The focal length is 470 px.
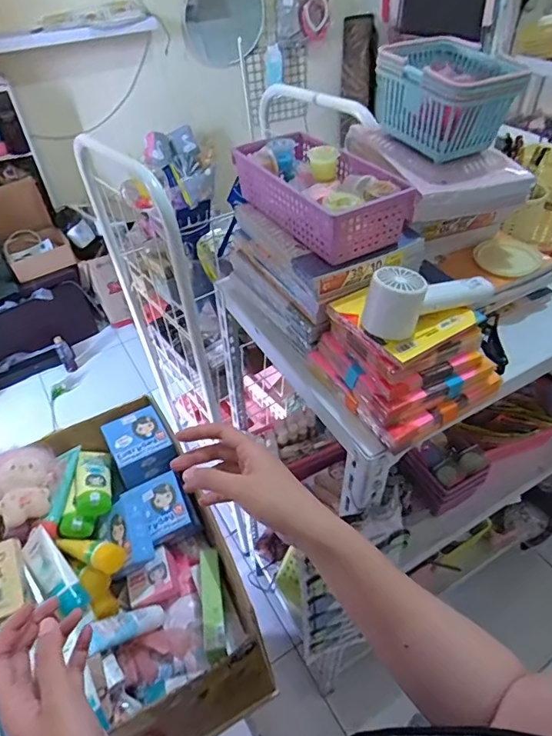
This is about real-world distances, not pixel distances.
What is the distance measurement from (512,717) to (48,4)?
247.2 cm

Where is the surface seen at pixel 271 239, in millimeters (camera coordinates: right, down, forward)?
(-6, -162, 591)

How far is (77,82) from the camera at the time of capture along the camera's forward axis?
2.158 metres

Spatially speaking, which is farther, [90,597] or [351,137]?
[351,137]

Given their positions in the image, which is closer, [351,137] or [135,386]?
[351,137]

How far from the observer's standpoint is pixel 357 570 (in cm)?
38.6

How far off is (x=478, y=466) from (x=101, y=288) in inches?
75.63

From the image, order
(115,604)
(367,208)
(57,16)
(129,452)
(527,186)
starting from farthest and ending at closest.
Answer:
(57,16)
(129,452)
(115,604)
(527,186)
(367,208)

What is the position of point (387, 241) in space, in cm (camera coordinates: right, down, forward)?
(13.1, -14.8, 54.9)

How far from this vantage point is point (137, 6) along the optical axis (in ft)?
6.293

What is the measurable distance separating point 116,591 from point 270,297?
45.9 centimetres

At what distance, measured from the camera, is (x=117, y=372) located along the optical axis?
7.068 ft

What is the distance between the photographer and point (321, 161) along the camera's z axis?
608mm

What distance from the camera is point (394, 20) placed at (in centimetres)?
210.2

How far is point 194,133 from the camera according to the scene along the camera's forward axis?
7.741 feet

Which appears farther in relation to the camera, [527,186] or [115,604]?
[115,604]

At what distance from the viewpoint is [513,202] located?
1.946 feet

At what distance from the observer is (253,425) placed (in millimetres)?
1437

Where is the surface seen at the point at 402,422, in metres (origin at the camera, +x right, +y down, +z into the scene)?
(0.133, 0.057, 0.497)

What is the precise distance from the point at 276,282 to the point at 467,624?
0.423 m

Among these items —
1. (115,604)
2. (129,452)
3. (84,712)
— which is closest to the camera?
(84,712)

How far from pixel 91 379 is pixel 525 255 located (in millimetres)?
1902

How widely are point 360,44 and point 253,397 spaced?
1905 millimetres
